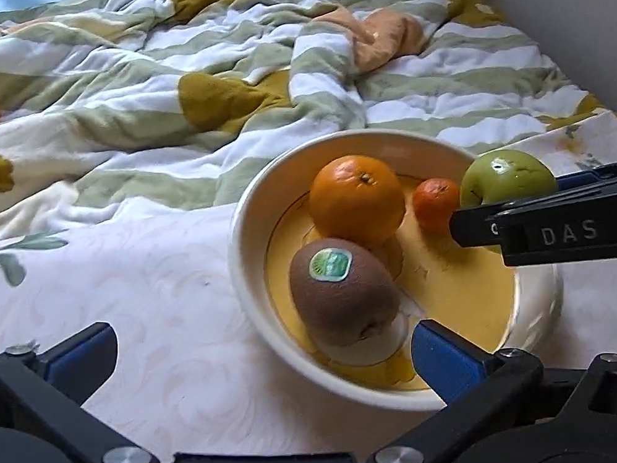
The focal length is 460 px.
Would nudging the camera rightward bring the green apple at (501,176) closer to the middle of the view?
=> yes
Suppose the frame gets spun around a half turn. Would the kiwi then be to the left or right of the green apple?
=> right
